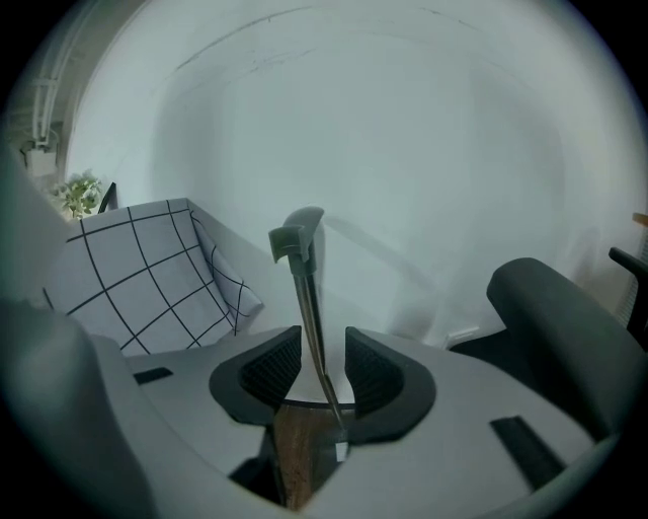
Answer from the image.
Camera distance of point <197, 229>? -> Maybe 21.2 cm.
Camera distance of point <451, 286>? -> Maybe 20.7 cm.
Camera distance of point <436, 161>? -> Maybe 14.9 cm.
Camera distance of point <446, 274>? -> Maybe 20.1 cm.
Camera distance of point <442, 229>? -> Maybe 17.9 cm.
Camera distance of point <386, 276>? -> Maybe 21.1 cm.
